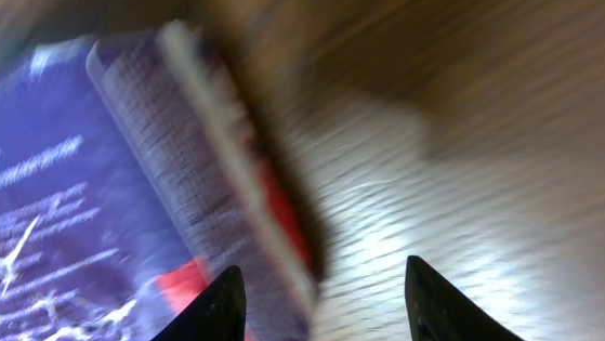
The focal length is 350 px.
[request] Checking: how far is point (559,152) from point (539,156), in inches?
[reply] 0.2 inches
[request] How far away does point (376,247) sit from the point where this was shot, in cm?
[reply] 13.8 centimeters
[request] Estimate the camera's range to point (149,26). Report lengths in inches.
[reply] 5.2 inches
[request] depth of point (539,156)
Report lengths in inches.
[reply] 4.3 inches
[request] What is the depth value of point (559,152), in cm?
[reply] 10.7 centimeters
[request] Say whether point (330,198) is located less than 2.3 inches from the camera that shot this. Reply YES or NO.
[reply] NO
